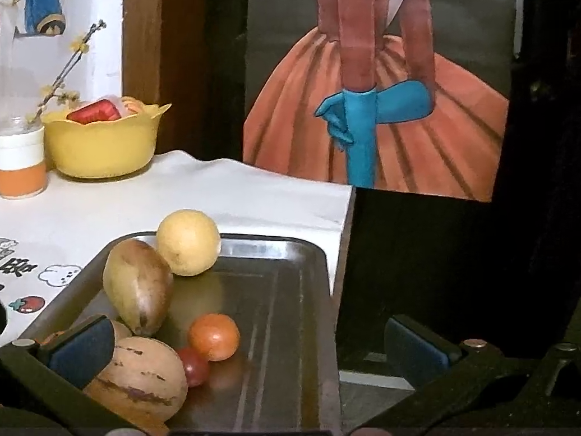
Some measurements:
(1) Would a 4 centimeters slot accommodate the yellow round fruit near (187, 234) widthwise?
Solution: no
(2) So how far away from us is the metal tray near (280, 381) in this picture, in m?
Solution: 0.24 meters
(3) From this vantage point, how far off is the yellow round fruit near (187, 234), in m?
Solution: 0.34 meters
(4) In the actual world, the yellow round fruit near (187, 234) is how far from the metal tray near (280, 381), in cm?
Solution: 15 centimeters
